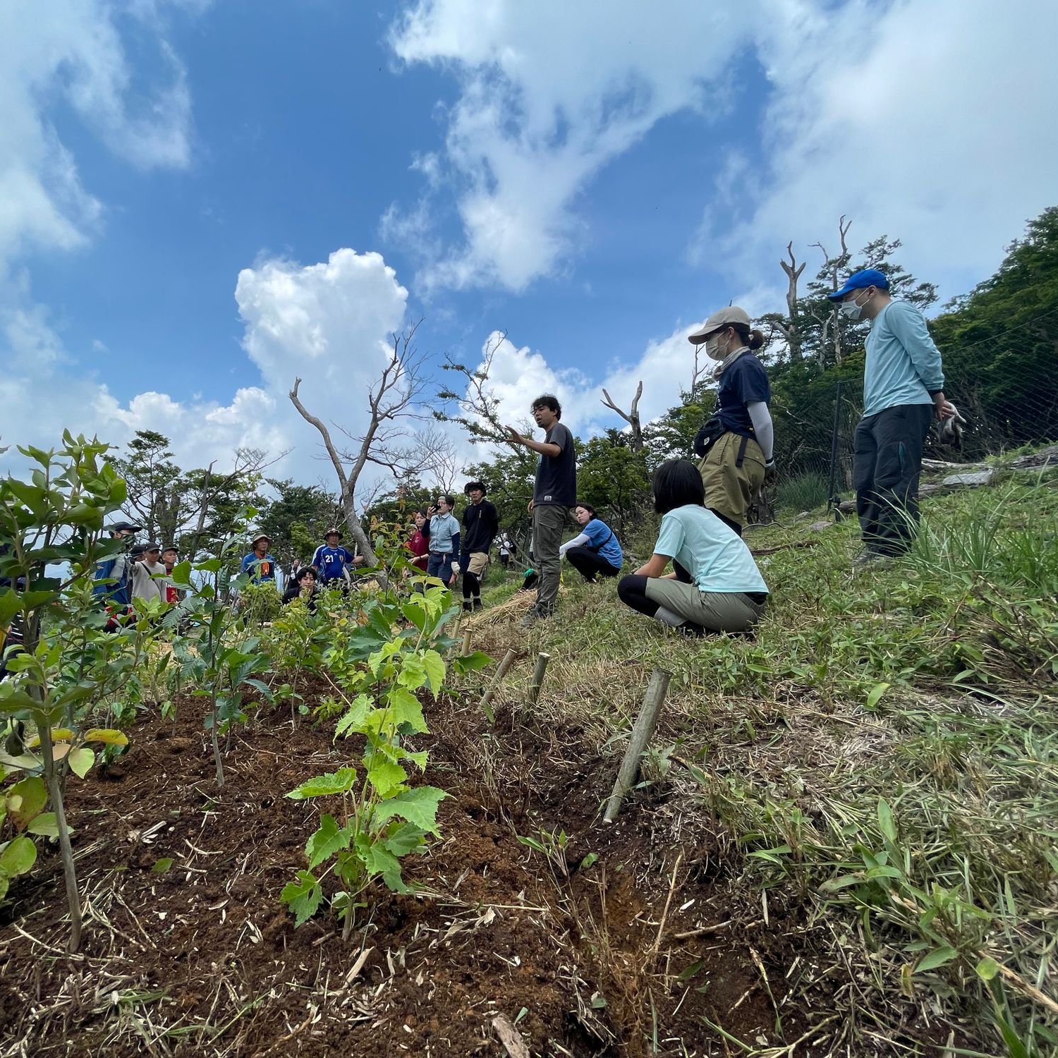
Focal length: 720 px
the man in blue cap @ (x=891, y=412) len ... 1.70 metres.
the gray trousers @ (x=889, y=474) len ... 0.89 metres.
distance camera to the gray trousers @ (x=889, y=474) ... 4.26 metres.
